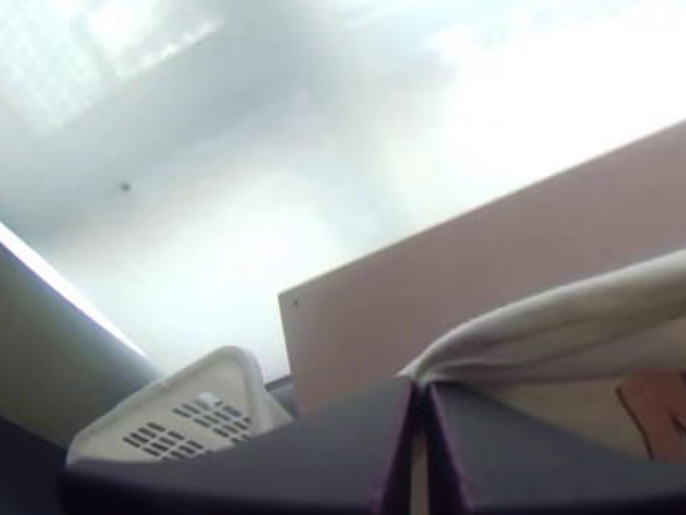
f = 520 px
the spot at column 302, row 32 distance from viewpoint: 23.6 inches
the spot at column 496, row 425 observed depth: 2.7 inches
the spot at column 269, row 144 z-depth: 27.7 inches
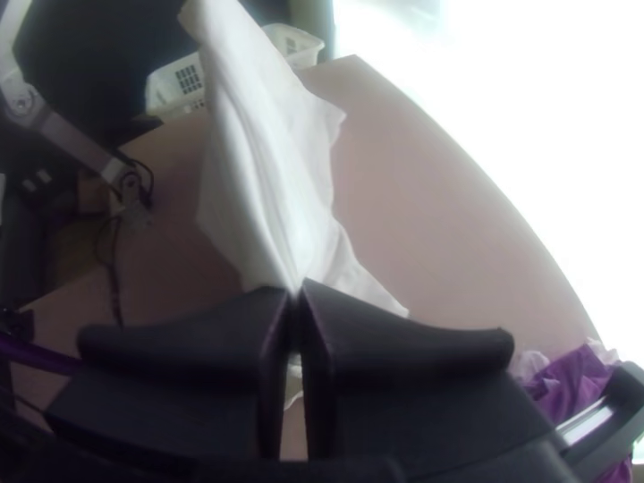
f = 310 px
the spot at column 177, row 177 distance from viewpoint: 23.5 inches
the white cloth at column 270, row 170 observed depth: 4.1 inches
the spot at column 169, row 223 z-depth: 21.5 inches
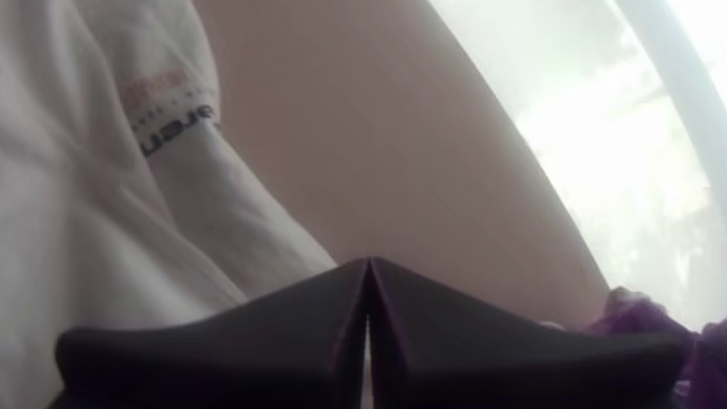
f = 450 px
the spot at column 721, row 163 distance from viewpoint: 17.3 inches
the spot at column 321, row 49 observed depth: 11.6 inches
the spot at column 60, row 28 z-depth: 6.1 inches
